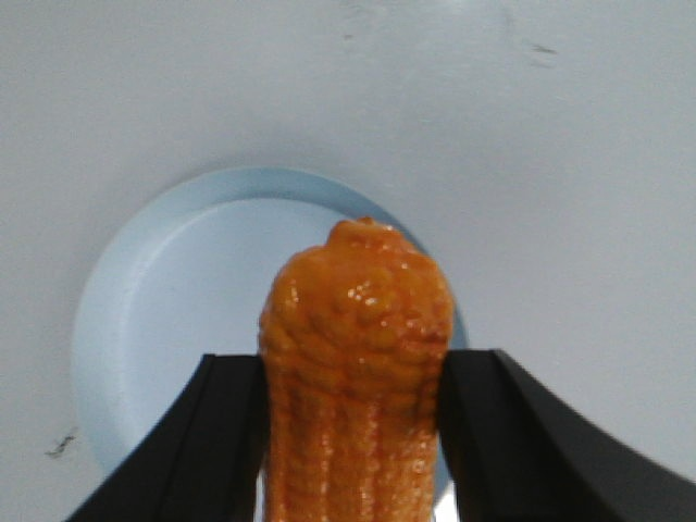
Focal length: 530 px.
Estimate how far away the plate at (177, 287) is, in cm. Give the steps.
Real size: about 15.9 cm
Edges: (73, 377), (342, 185)
Size in the image = sqrt((342 - 73)^2 + (377 - 185)^2) = 330 px
Distance = focal length * real size / size in the image = 530 * 15.9 / 330 = 25.5 cm
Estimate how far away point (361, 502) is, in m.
0.11
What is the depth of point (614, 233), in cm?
24.1
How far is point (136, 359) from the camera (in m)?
0.26
